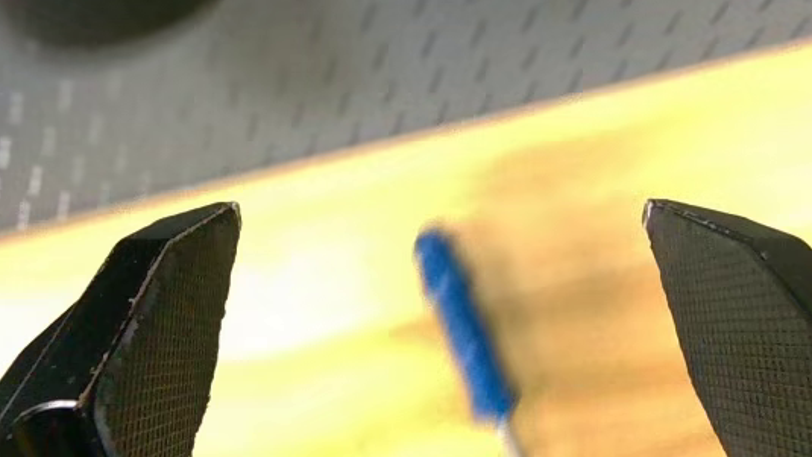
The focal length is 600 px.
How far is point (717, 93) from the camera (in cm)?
29.9
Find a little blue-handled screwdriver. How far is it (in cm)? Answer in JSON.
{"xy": [443, 275], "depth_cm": 26.3}
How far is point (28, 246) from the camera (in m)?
0.323
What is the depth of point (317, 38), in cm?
27.1
